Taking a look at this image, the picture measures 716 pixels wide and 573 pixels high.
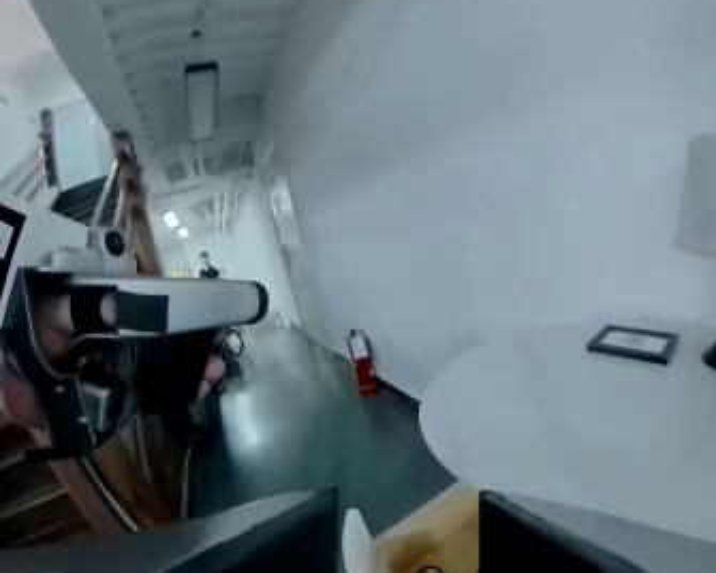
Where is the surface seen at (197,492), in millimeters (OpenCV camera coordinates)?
(-976, 1148, 1580)

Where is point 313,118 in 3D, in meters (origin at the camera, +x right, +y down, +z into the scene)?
(-0.314, -1.118, 2.109)

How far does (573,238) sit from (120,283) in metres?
0.88

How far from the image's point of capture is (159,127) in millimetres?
3153

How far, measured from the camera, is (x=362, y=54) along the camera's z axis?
138.6 centimetres

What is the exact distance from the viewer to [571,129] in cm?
64.7

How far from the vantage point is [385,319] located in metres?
1.90

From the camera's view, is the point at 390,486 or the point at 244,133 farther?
the point at 244,133

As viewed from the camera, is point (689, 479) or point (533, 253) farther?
point (533, 253)

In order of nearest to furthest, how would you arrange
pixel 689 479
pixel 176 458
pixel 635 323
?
1. pixel 689 479
2. pixel 635 323
3. pixel 176 458

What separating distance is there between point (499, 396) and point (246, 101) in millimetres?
3820

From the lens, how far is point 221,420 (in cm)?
247.9

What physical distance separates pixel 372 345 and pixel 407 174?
48.61 inches

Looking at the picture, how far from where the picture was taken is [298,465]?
1.66m

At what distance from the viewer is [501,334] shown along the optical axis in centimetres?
104.4

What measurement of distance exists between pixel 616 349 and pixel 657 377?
10.9cm

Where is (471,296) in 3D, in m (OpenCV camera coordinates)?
(0.417, 0.029, 1.149)

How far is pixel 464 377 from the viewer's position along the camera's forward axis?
568 millimetres

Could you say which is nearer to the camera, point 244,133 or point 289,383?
point 289,383

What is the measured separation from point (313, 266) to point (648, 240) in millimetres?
2655

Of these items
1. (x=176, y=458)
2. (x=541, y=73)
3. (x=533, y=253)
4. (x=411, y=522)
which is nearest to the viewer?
(x=411, y=522)

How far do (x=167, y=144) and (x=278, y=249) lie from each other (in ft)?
6.02

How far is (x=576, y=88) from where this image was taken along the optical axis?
1.986ft
